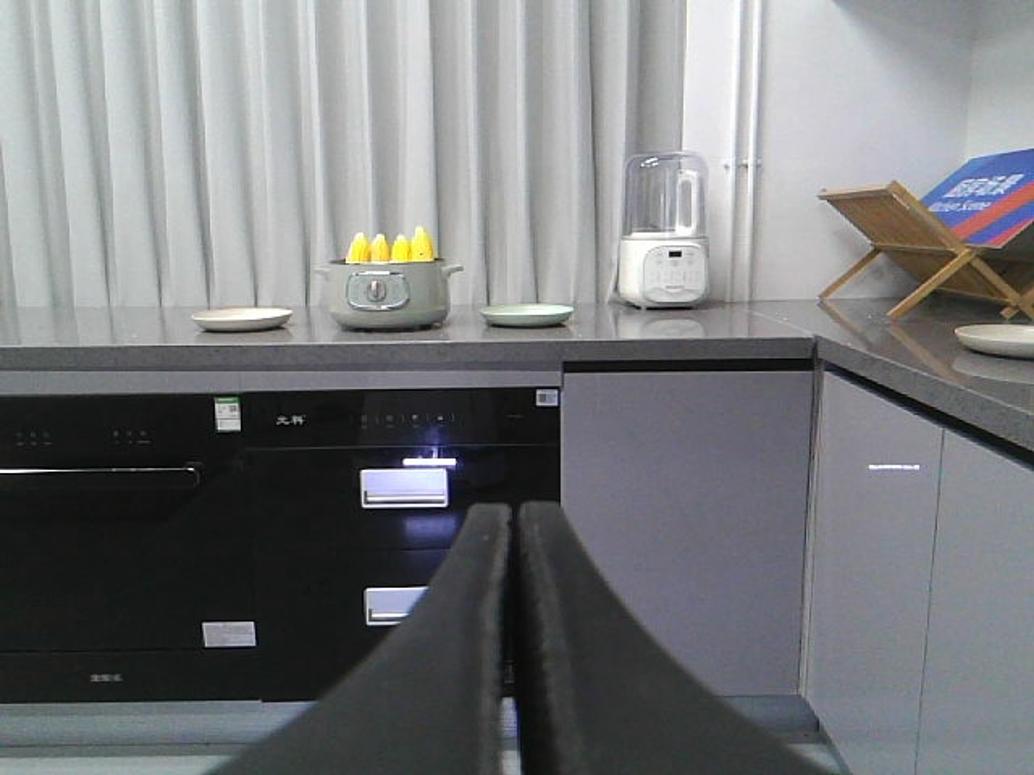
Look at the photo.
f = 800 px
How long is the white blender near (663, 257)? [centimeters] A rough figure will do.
My estimate is 36 cm.
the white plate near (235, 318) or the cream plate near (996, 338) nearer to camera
I'd say the cream plate.
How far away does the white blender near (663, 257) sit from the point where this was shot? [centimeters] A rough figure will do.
I'd estimate 185 cm.
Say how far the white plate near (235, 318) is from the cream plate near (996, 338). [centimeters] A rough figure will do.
135 cm or so.
